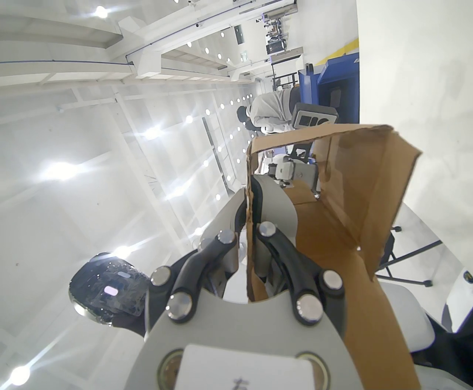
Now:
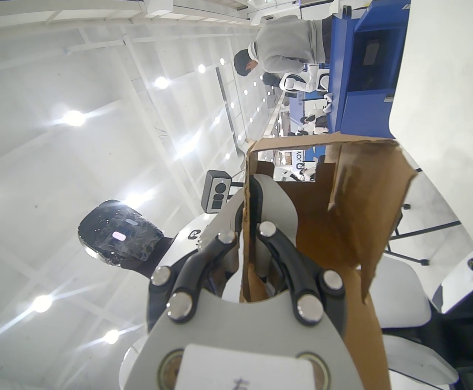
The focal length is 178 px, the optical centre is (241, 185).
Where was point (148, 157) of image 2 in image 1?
[138, 203]
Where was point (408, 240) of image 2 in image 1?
[406, 263]
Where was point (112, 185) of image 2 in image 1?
[99, 236]
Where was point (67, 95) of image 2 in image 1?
[58, 149]
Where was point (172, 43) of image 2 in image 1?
[161, 99]
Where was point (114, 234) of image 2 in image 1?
[106, 289]
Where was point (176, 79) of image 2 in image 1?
[165, 129]
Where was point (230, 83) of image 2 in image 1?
[216, 130]
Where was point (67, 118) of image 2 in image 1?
[56, 171]
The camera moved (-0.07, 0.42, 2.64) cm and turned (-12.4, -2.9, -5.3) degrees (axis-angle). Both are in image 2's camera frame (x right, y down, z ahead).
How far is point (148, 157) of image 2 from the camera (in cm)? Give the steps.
Match in image 1: (138, 203)
Lens distortion: too large to triangulate
Depth ≈ 392.0 cm
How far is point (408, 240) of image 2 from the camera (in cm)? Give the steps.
Match in image 1: (406, 263)
Lens distortion: too large to triangulate
Depth ≈ 151.1 cm
